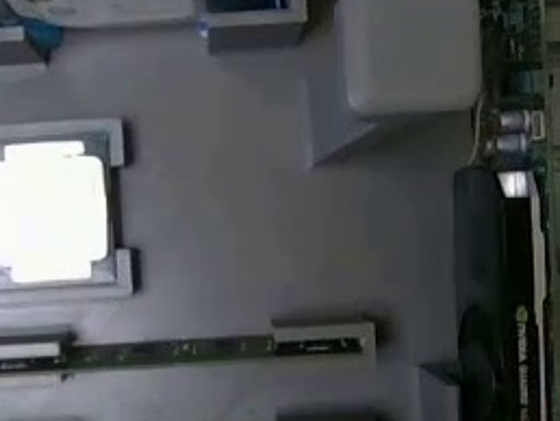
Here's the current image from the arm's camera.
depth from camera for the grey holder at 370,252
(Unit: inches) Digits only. 12.6
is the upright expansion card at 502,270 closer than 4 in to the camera No
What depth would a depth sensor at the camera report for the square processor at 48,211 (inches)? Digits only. 11.8
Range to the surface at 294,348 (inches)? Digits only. 11.9
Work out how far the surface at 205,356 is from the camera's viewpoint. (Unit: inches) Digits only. 12.3
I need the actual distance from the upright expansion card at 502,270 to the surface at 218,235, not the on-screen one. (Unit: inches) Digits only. 4.2
